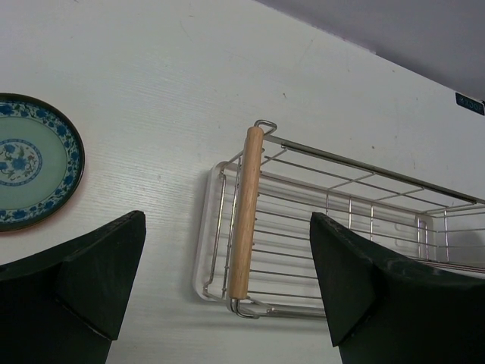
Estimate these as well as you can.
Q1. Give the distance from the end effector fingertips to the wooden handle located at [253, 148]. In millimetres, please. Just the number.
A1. 118

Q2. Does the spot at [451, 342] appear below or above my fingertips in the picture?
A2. below

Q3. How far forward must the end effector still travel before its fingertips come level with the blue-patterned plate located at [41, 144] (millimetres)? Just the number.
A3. 166

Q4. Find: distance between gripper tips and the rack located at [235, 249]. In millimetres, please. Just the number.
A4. 90

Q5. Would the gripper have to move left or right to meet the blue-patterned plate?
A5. left

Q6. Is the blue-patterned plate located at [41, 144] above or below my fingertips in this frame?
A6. above

